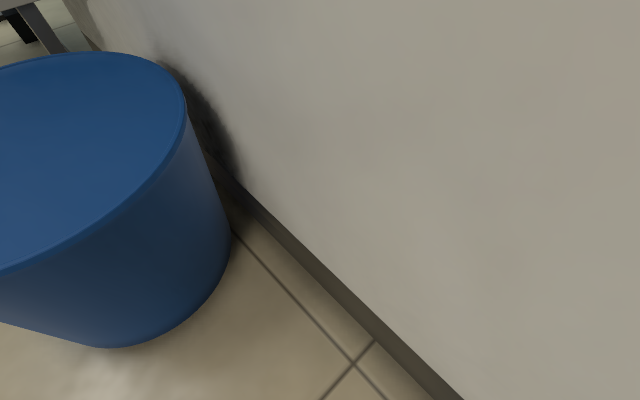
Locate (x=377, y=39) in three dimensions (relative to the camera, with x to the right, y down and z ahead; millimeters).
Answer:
(31, -86, 169)

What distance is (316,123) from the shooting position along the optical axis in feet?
0.86

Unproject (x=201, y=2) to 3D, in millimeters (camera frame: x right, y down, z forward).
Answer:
(-108, -180, 289)

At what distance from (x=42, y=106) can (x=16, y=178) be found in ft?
0.40

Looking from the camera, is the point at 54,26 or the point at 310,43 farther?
the point at 54,26

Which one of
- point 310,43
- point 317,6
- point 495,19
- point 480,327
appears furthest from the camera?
point 480,327

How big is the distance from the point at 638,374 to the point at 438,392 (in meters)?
0.30

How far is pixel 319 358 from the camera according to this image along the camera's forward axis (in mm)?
489

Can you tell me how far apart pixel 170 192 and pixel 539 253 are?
1.144 feet

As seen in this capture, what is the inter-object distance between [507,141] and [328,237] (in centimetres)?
26.8

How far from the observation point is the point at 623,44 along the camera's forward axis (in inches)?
3.94

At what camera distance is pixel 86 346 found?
506mm

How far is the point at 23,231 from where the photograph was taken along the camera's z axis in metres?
0.28

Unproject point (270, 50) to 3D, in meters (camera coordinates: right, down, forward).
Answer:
(-0.039, -0.118, 0.250)

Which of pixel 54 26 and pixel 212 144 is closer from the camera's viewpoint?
pixel 212 144

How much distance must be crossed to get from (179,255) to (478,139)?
0.39 meters

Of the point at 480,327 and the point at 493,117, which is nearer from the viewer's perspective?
the point at 493,117

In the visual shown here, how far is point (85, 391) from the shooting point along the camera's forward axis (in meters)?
0.47

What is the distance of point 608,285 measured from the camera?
0.15 meters

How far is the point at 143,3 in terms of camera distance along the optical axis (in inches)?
15.88

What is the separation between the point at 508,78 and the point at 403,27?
0.180 feet

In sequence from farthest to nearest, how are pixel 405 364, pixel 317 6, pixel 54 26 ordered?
pixel 54 26, pixel 405 364, pixel 317 6

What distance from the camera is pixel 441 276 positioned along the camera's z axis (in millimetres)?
254
